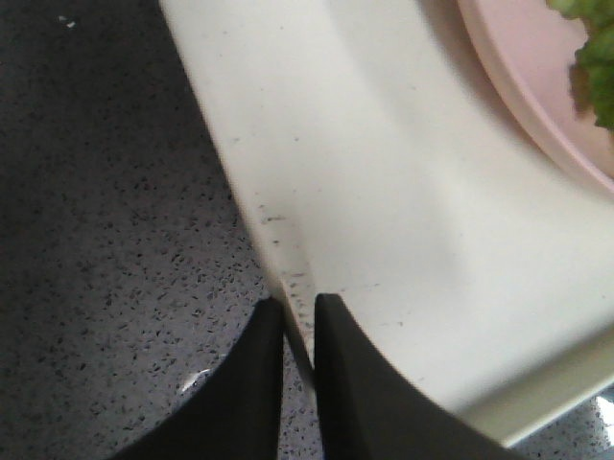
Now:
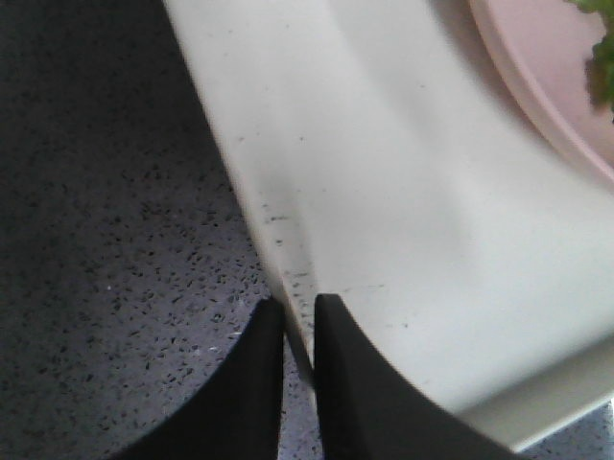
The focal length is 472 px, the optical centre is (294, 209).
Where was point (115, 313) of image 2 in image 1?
[107, 308]
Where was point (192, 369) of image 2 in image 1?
[175, 359]
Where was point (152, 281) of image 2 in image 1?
[139, 280]
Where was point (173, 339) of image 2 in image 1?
[158, 332]
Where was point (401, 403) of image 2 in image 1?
on the gripper
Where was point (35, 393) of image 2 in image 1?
[33, 380]
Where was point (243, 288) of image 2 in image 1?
[221, 287]
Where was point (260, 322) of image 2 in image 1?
on the gripper
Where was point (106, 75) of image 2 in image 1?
[102, 99]
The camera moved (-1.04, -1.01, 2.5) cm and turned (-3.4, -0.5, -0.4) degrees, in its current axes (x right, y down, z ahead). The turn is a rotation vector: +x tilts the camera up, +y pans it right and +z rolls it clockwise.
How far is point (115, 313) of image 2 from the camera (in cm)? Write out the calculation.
Same point in image 1: (107, 308)
Lens distortion: small
With the camera's turn undone = (107, 308) rotated by (3.4, 0.5, 0.4) degrees = (113, 278)
Parallax in y = 278 - 313 = -35 px
Pixels from centre = 278 - 209 = 69 px
Depth = (focal length × move down - pixels from centre × move ahead) / parallax = (472 × (-1.01) - 69 × 2.5) / (-35) = (-476.72 - 172.5) / (-35) = -649.22 / (-35) = 18.5 cm
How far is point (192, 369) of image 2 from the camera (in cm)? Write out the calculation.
Same point in image 1: (175, 359)
Lens distortion: small
With the camera's turn undone = (175, 359) rotated by (3.4, 0.5, 0.4) degrees = (180, 328)
Parallax in y = 328 - 369 = -41 px
Pixels from centre = 328 - 209 = 119 px
Depth = (focal length × move down - pixels from centre × move ahead) / parallax = (472 × (-1.01) - 119 × 2.5) / (-41) = (-476.72 - 297.5) / (-41) = -774.22 / (-41) = 18.9 cm
